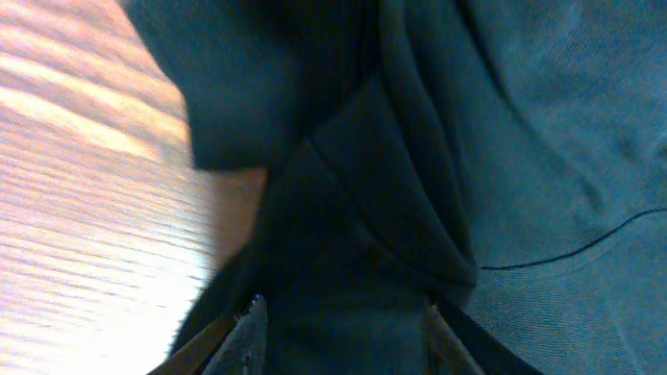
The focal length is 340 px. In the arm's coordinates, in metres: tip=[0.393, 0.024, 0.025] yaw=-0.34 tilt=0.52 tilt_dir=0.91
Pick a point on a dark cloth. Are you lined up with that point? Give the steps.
Dark cloth: pixel (450, 123)
Spot straight below the gripper: (317, 279)
Offset right in the image: about 0.052 m
Offset up in the image: about 0.062 m
Image right, in the arm's axes = (cos(yaw), sin(yaw)) = (cos(-0.34), sin(-0.34)) = (0.943, -0.333)
Image up, in the arm's axes = (-sin(yaw), cos(yaw)) = (0.333, 0.943)
Move = offset right * image right + offset up * image up = 0.052 * (0.943, -0.333) + 0.062 * (0.333, 0.943) = (0.070, 0.041) m
Target = tip + move = (0.393, 0.024) + (0.070, 0.041) = (0.463, 0.065) m
Distance to move = sqrt(0.070^2 + 0.041^2) = 0.081 m
Lined up (within 0.02 m)? 0.081 >= 0.02, so no
